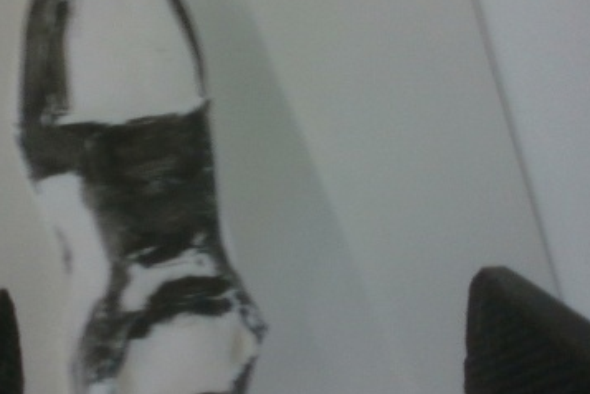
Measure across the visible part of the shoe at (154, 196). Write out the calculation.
Real span ~ 4.9 cm
Opposite edges: (46, 218), (216, 184)
Span in the image = sqrt((216 - 46)**2 + (218 - 184)**2) = 173 px
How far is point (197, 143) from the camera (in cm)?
19.9
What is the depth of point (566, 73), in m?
0.29
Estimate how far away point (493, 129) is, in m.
0.30
